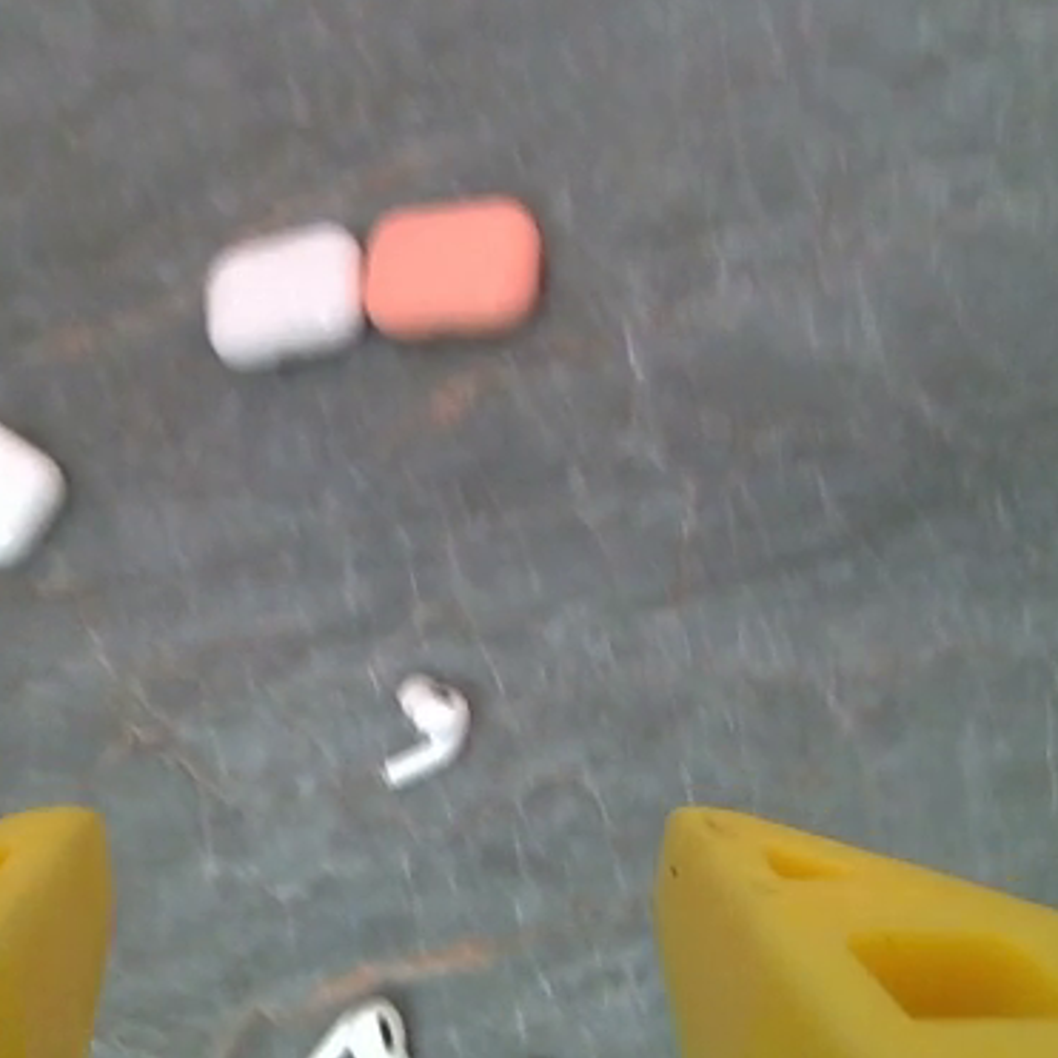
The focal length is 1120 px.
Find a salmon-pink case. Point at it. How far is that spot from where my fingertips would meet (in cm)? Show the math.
Where the fingertips would meet: pixel (383, 857), depth ≈ 9.3 cm
Salmon-pink case: pixel (452, 266), depth ≈ 36.8 cm
Forward = object depth − fingertip depth = 36.8 − 9.3 = 27.5 cm
Right of the fingertips ≈ 2.4 cm
Down from the fingertips ≈ -9.2 cm
Distance = √(forward² + right² + down²) = √(27.5² + 2.4² + (-9.2)²) = 29.1 cm
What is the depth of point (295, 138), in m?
0.44
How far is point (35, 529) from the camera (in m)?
0.40
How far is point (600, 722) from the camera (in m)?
0.31
